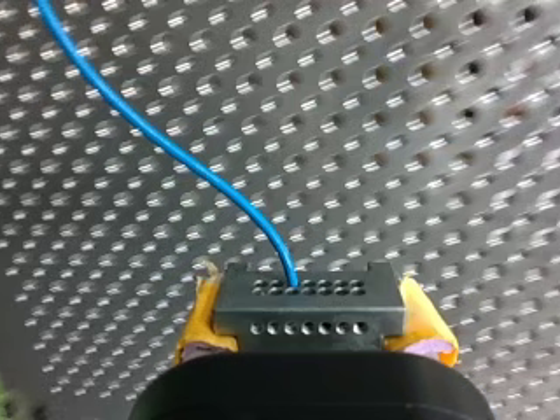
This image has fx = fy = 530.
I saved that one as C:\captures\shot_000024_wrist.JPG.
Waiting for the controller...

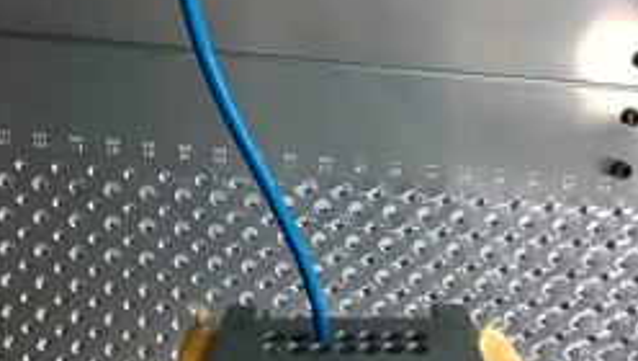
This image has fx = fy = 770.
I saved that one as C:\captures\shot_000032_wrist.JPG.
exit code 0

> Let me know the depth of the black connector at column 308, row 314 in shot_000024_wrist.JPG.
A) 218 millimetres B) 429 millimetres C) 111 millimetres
C) 111 millimetres
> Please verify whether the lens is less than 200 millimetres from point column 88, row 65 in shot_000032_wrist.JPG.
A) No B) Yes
A) No
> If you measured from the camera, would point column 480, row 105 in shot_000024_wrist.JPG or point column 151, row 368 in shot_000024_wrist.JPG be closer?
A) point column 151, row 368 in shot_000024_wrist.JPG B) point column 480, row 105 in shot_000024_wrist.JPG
B) point column 480, row 105 in shot_000024_wrist.JPG
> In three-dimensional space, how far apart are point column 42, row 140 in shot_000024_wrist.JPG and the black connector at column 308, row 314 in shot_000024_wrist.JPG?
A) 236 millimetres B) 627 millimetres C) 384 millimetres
A) 236 millimetres
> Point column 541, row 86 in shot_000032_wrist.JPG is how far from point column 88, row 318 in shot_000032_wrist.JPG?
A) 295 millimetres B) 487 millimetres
A) 295 millimetres
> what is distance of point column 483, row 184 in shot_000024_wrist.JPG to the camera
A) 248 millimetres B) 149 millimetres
A) 248 millimetres
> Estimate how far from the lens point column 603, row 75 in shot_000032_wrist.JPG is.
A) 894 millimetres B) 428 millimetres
B) 428 millimetres
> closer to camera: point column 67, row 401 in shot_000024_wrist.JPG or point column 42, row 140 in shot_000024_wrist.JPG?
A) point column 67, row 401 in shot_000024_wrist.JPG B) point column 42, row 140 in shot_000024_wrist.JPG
B) point column 42, row 140 in shot_000024_wrist.JPG
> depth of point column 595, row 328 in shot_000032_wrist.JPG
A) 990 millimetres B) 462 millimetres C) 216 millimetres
B) 462 millimetres
